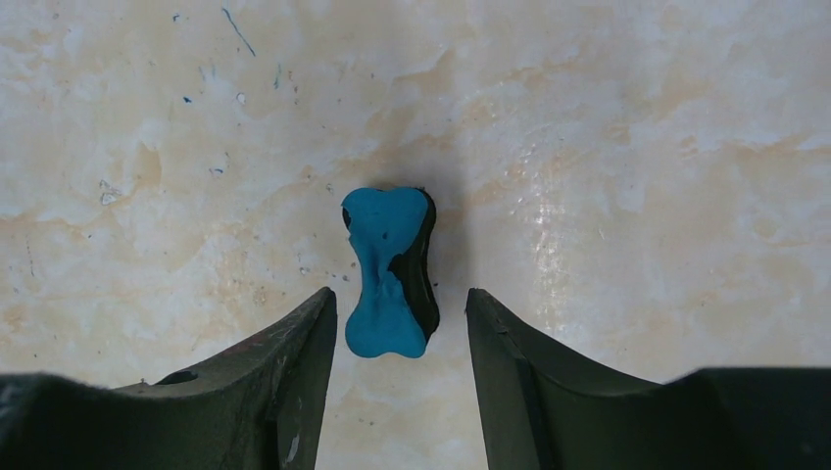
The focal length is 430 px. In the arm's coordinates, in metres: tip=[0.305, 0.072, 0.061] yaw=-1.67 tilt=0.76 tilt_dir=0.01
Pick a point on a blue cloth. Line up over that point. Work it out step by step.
Blue cloth: pixel (388, 212)
Spot straight below the gripper: (412, 279)
Gap right in the picture ≈ -0.010 m
Gap up in the picture ≈ 0.028 m
Picture right, in the arm's axes = (cos(yaw), sin(yaw)) = (cos(-1.67), sin(-1.67)) = (-0.099, -0.995)
Picture up, in the arm's axes = (-sin(yaw), cos(yaw)) = (0.995, -0.099)
Move = gap right * picture right + gap up * picture up = -0.010 * (-0.099, -0.995) + 0.028 * (0.995, -0.099) = (0.029, 0.007) m
Goal = tip + move = (0.305, 0.072) + (0.029, 0.007) = (0.334, 0.079) m
Length of the move = sqrt(0.029^2 + 0.007^2) = 0.030 m
Lined up already (within 0.02 m)? 0.030 >= 0.02, so no
